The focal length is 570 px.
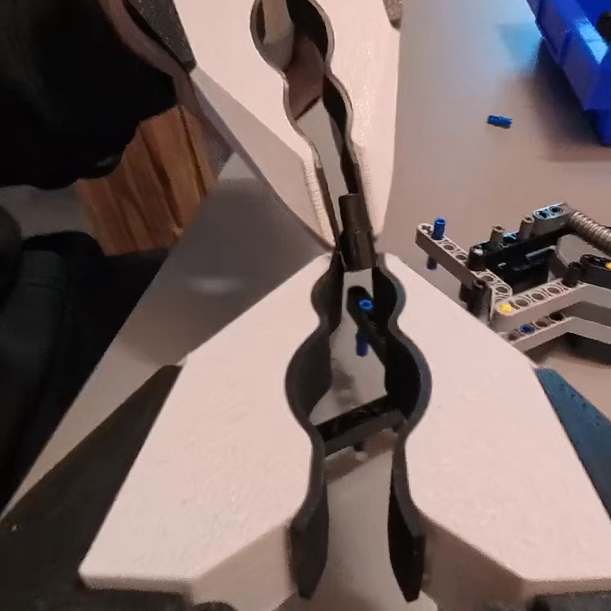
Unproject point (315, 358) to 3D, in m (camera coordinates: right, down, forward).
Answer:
(0.002, 0.010, 0.103)

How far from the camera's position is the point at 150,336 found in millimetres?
257

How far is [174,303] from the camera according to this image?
271 millimetres

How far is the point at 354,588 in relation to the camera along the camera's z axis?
0.17 metres

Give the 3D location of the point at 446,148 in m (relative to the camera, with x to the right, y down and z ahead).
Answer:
(0.088, -0.097, 0.342)

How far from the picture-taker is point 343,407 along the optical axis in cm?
22.0

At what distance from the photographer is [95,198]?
38.39 inches

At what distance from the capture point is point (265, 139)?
15.9 centimetres

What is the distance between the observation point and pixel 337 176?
0.33 m

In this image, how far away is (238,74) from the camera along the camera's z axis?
0.537 ft

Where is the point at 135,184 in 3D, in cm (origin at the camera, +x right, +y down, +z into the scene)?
(-26.8, -19.5, 94.4)

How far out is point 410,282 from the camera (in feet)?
0.38
